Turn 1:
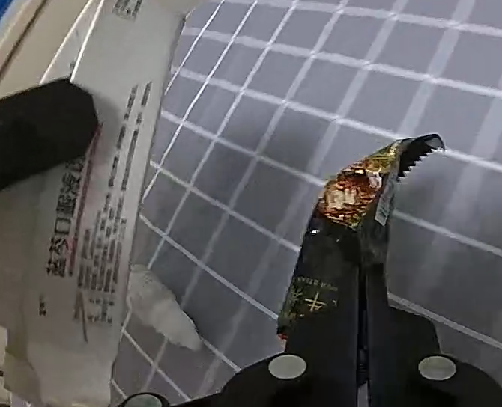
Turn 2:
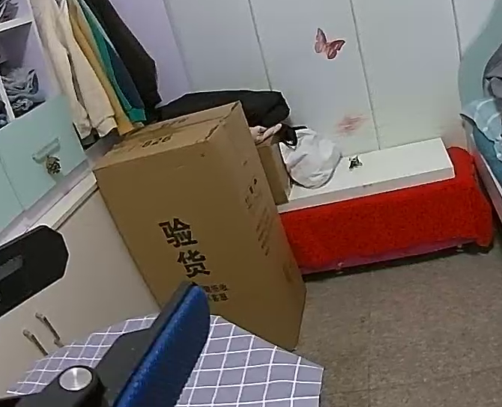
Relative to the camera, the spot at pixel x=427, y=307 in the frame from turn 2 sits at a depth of 1.537 m.
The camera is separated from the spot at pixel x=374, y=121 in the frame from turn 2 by 1.862 m.
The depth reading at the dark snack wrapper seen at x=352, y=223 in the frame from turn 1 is 0.126 m.
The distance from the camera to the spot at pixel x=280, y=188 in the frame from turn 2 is 1.747 m.
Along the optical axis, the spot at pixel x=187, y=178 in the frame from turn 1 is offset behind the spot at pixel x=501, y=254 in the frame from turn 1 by 0.130 m.
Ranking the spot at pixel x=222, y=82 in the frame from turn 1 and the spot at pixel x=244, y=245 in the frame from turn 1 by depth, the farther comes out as the spot at pixel x=222, y=82 in the frame from turn 1.
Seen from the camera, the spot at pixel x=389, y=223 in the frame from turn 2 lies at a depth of 1.664 m.
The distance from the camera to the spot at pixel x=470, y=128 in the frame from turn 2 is 1.704 m.
